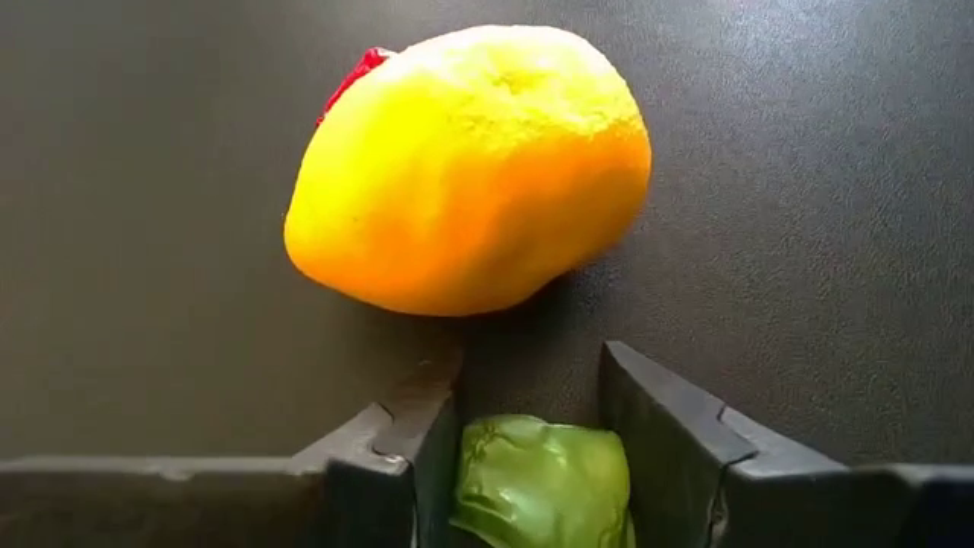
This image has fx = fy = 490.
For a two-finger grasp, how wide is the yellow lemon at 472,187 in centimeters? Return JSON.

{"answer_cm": 5.2}

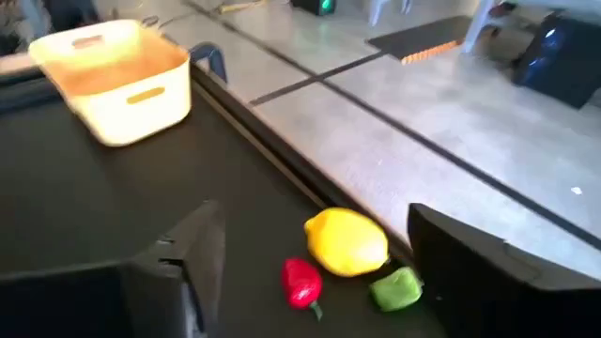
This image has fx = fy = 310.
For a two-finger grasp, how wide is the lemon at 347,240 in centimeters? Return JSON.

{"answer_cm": 6.3}

